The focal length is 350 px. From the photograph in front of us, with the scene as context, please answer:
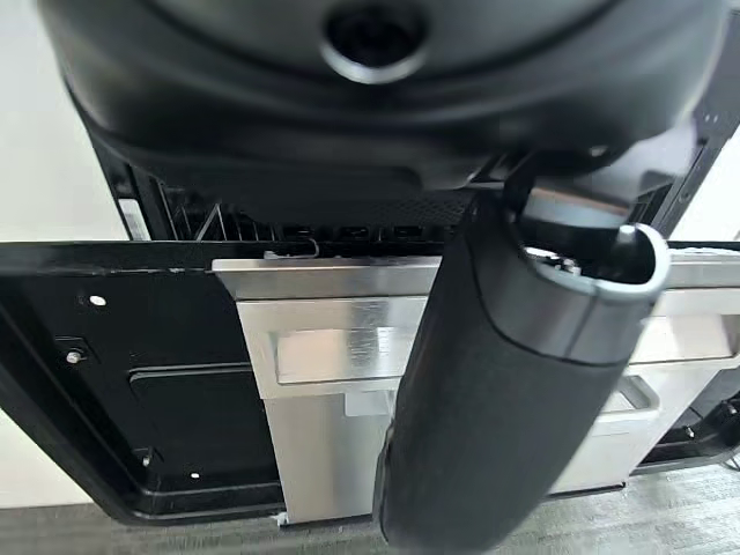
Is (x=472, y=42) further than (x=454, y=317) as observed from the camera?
No

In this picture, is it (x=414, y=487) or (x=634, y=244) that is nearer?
(x=634, y=244)

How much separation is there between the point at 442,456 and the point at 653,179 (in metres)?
0.066

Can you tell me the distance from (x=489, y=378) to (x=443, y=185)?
0.036m

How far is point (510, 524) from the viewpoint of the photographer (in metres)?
0.083

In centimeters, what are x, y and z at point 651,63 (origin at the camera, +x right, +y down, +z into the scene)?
(3.2, -2.8, 4.2)

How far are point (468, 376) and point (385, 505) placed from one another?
0.058m

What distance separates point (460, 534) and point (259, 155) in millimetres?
96

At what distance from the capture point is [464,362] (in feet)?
0.215

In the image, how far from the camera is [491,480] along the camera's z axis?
7.6cm

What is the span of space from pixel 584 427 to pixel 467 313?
32 millimetres

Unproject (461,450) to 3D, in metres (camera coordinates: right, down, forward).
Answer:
(0.016, 0.034, 0.074)

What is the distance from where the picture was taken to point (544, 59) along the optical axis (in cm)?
4.4

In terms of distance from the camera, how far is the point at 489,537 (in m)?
0.087

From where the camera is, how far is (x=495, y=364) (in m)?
0.060

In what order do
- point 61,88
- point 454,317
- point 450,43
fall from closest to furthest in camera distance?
point 450,43 < point 454,317 < point 61,88

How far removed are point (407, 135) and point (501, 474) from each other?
6.9cm

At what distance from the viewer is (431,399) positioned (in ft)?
0.249

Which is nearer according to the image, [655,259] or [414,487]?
[655,259]

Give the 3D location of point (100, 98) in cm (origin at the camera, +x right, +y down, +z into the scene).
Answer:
(-3.9, -2.6, 4.7)

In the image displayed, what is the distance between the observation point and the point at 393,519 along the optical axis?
0.316 feet

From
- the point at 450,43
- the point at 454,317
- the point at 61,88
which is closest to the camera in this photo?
the point at 450,43

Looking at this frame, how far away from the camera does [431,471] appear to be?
0.081 m
